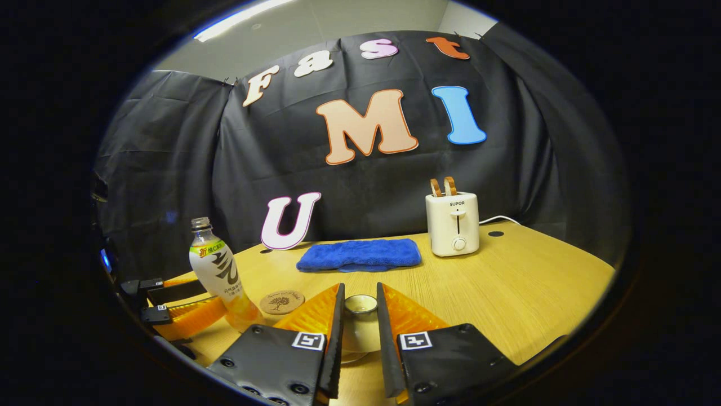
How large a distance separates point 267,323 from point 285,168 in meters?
0.80

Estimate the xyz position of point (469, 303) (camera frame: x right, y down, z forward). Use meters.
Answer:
(0.171, 0.172, 0.215)

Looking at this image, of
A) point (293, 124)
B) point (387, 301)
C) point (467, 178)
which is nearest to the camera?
point (387, 301)

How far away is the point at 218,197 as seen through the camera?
0.98 m

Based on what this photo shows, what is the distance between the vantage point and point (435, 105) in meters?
0.62

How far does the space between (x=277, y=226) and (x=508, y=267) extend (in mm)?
904

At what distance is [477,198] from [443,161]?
221 millimetres

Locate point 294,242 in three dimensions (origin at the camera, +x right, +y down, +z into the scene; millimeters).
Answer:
(-291, 164, 714)

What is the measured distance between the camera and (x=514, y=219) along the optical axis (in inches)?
21.97

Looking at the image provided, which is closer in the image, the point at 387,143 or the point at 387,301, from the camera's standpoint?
the point at 387,301

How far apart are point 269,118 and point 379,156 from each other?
72.6cm

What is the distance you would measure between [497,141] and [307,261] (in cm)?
85.3

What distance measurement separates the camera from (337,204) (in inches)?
31.35

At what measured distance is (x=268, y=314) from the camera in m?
0.23

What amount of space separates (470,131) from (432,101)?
0.751ft

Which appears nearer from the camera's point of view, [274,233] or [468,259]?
[468,259]

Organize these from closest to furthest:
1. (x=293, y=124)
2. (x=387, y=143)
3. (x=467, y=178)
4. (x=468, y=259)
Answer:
(x=468, y=259)
(x=467, y=178)
(x=387, y=143)
(x=293, y=124)

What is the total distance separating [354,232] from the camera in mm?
807

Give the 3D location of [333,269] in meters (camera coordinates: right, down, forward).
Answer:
(-0.079, 0.185, 0.450)

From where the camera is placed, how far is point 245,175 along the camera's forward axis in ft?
2.96

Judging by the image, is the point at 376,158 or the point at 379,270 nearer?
the point at 379,270

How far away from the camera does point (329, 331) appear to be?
73mm

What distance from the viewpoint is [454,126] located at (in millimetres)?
607
